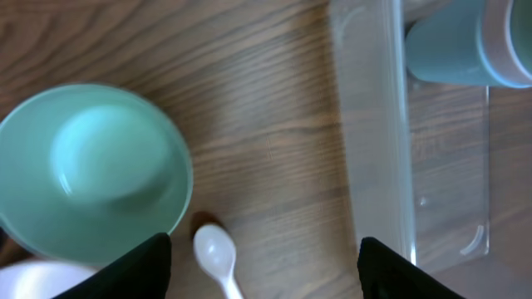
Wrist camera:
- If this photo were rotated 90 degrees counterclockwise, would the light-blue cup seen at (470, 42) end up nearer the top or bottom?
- top
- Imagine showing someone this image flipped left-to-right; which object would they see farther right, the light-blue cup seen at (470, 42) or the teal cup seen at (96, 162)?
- the teal cup
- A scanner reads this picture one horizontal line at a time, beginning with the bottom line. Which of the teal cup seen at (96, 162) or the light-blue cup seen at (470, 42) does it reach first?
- the teal cup
